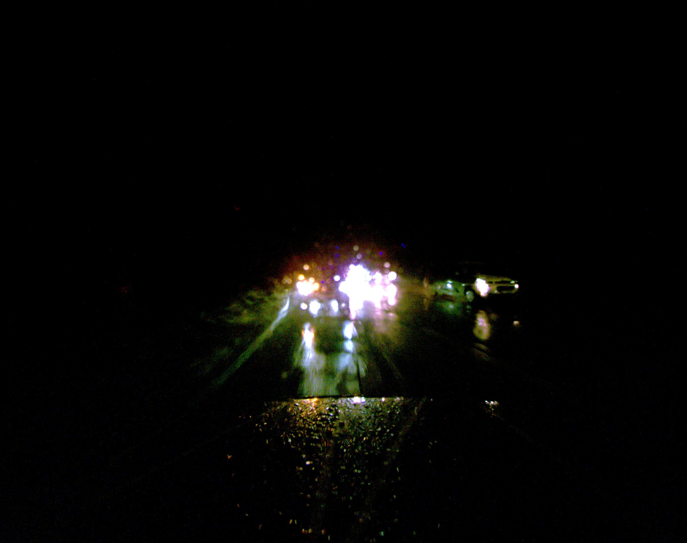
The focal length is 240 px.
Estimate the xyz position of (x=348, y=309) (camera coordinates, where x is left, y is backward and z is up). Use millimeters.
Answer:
(-156, -9013, -1300)

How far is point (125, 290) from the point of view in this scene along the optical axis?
4921 centimetres

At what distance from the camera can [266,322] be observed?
657cm

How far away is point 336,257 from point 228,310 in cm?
438

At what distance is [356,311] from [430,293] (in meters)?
5.83

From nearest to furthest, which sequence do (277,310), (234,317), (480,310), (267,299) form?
(234,317), (277,310), (480,310), (267,299)

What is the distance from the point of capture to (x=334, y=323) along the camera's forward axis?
298 inches

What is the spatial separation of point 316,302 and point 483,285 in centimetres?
684

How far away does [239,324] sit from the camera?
6233 mm

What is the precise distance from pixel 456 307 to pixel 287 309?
6.93 metres

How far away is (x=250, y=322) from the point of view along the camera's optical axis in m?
6.62

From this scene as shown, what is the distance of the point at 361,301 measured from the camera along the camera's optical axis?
36.6ft

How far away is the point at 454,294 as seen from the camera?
10.8 m

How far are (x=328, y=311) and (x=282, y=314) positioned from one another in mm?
1606

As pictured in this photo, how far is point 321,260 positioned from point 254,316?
2820mm

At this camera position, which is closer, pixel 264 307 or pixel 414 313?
pixel 414 313

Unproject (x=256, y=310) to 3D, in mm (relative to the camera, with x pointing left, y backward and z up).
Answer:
(3014, -8284, -1232)

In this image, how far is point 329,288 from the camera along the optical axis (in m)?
8.45

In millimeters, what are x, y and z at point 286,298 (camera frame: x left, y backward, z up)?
(2958, -12288, -1217)

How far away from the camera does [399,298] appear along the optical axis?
8.51 meters

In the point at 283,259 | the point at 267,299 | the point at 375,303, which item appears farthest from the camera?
the point at 283,259

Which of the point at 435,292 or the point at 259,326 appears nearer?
the point at 259,326

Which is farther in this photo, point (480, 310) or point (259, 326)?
point (480, 310)
